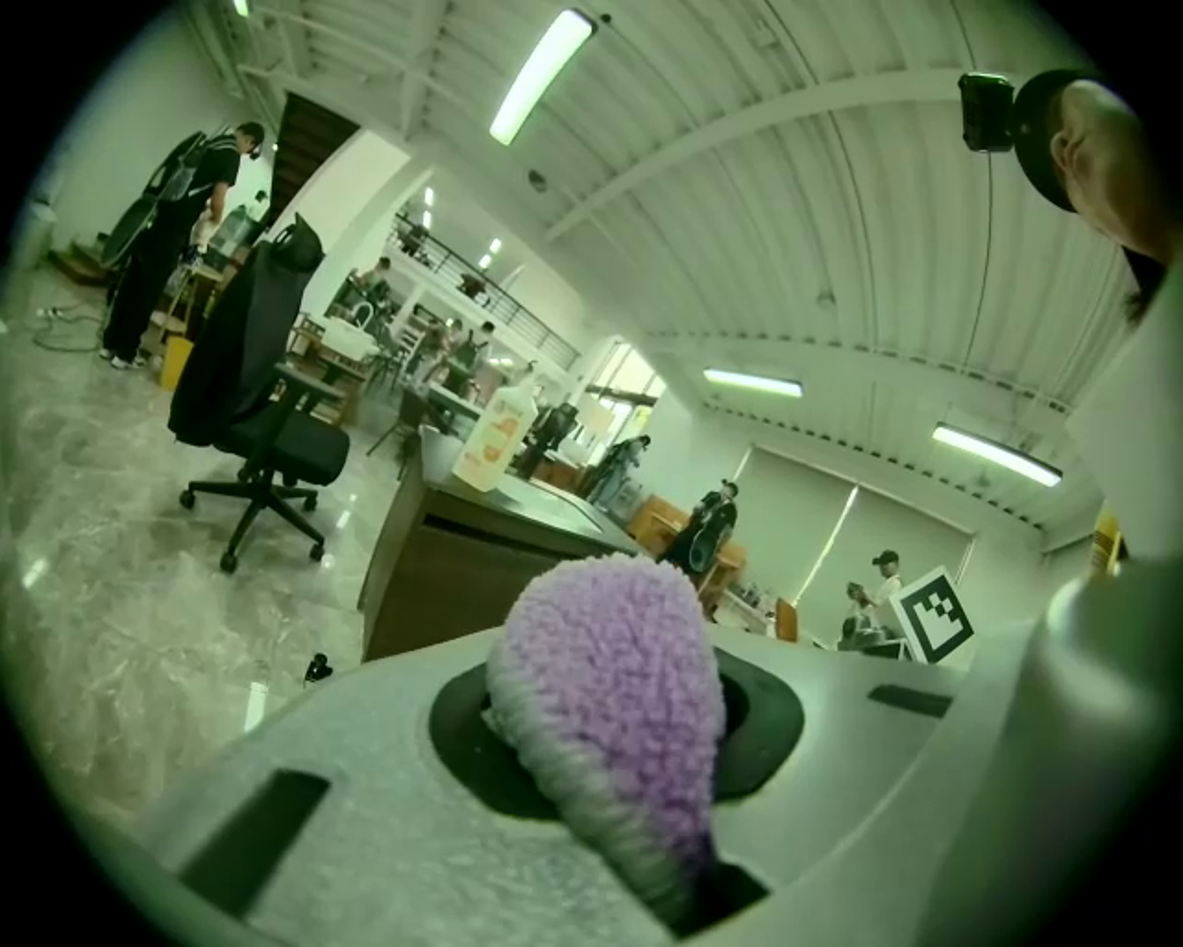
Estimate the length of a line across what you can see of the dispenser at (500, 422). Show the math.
Physical span ~ 10.6 cm
Edge pixels: (483, 412), (523, 436)
Apparent span = sqrt((523 - 483)**2 + (436 - 412)**2) = 47 px
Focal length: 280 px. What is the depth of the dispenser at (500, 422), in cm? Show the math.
Depth = focal length * physical span / apparent span = 280 * 10.6 / 47 = 63.1 cm
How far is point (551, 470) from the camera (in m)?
3.311
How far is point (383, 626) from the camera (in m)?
0.516
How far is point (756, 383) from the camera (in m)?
2.770
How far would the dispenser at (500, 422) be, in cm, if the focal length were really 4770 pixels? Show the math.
Depth = focal length * physical span / apparent span = 4770 * 10.6 / 47 = 1075.8 cm
